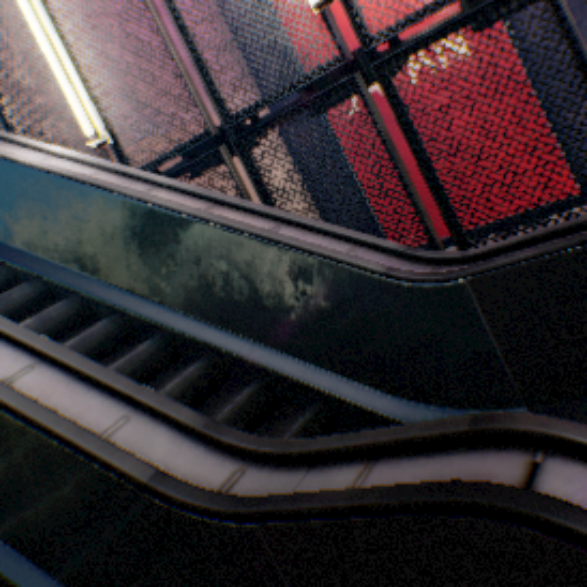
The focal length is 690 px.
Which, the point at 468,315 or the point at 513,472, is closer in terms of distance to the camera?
the point at 513,472

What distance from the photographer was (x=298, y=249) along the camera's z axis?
419cm

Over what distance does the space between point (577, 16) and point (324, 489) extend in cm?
669

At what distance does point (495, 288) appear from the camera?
3618 mm

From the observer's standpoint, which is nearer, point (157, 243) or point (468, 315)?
point (468, 315)

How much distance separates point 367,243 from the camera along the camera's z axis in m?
4.28

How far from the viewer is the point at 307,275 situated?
167 inches

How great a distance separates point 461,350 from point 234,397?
1.51 m

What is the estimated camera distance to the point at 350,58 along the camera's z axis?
4207mm

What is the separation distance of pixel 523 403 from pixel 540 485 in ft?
6.87

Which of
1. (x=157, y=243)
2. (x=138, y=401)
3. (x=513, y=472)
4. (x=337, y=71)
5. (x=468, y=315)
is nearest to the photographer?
(x=513, y=472)

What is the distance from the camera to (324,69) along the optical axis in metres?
4.36

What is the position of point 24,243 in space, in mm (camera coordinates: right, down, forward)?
(-2207, -439, 5652)

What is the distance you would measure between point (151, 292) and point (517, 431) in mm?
3554

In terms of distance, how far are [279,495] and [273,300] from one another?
233 cm

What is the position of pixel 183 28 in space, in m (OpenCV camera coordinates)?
(-0.80, -1.94, 4.78)

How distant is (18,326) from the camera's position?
320 centimetres

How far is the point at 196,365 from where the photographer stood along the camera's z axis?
478cm

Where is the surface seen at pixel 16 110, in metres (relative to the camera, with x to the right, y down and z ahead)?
(-2.54, -1.69, 6.12)

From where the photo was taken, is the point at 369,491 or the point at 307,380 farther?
the point at 307,380

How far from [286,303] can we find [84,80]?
2.73 m

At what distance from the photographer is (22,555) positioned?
10.6 feet

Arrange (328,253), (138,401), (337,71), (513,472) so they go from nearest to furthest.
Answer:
1. (513,472)
2. (138,401)
3. (328,253)
4. (337,71)
